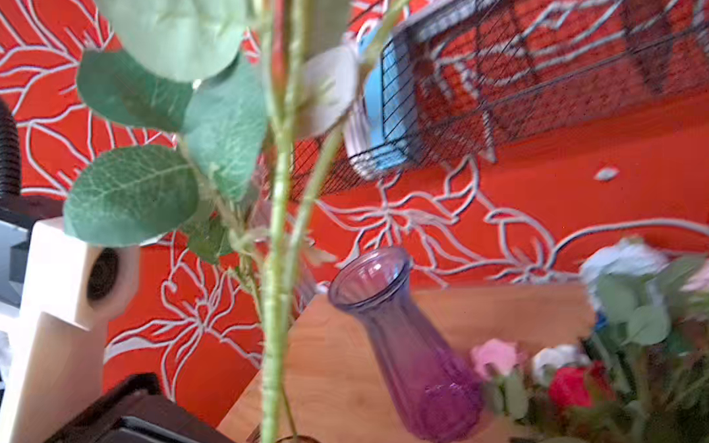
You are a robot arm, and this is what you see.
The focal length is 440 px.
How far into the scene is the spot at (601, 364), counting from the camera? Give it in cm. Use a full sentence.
From the lens, the spot at (601, 364) is about 48.0 cm away.

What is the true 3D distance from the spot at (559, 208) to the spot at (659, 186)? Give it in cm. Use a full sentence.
From the spot at (559, 208) to the spot at (659, 186) it is 10.6 cm.

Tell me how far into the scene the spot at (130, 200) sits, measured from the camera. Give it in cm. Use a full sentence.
The spot at (130, 200) appears at a camera distance of 11.1 cm.

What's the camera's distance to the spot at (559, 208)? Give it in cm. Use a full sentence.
The picture puts the spot at (559, 208) at a depth of 67.1 cm.

